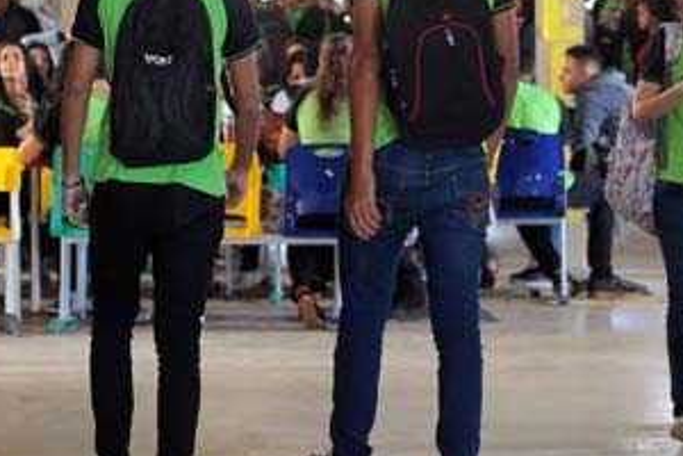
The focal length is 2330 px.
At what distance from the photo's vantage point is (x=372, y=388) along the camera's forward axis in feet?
19.3

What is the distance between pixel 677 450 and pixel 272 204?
160 inches

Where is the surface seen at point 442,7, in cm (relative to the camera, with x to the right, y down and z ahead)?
(24, -52, 552)

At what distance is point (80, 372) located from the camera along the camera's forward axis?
8662 millimetres

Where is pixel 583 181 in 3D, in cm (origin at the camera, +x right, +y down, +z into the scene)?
(117, -23, 1125)

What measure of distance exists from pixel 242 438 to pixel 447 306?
1685 mm

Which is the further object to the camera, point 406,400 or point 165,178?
point 406,400

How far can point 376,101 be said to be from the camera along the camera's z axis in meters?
5.57

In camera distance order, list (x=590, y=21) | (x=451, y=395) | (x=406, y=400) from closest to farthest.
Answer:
(x=451, y=395), (x=406, y=400), (x=590, y=21)

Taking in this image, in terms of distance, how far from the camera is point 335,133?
989cm

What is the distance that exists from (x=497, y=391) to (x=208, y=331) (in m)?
2.09

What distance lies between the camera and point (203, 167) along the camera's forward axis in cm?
575

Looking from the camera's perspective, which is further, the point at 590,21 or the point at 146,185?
the point at 590,21

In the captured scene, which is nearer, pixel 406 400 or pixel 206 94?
pixel 206 94

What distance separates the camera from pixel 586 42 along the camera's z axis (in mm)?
13891

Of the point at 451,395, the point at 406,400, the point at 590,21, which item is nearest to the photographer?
the point at 451,395

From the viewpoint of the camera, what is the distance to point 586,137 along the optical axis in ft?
37.4

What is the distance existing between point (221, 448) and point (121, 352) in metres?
1.19

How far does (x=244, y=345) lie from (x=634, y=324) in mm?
1751

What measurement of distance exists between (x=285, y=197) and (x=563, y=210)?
127cm

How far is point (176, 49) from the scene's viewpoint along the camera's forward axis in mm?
5699

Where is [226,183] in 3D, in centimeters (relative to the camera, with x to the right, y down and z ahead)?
(-29, -11, 585)

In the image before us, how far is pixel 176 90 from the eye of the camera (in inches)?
223
